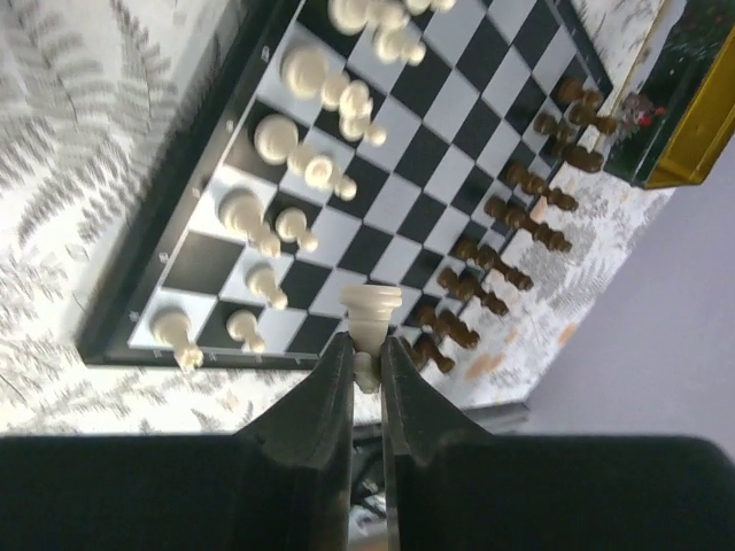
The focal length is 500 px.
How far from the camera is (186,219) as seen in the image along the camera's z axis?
211 mm

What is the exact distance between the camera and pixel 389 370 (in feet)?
0.352

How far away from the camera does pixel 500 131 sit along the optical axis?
31.4 cm

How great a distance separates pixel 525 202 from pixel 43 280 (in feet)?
1.049

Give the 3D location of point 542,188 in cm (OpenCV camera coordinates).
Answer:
(12.5, -6.2, 34.8)

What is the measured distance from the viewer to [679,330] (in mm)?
684

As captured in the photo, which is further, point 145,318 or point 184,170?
point 145,318

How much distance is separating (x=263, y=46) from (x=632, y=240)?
60.6cm

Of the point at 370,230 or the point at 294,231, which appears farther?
the point at 370,230

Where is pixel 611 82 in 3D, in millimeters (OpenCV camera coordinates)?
(185, -146, 368)

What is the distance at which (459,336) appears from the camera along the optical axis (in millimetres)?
380

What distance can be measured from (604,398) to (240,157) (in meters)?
0.713

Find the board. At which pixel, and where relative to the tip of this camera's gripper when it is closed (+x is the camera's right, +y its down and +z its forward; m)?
(134,287), offset (-0.101, -0.015, 0.066)

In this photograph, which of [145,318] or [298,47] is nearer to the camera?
[298,47]

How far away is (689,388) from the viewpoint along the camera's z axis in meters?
0.668

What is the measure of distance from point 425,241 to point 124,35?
8.15 inches

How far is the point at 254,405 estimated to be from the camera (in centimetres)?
33.9

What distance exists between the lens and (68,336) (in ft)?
0.741
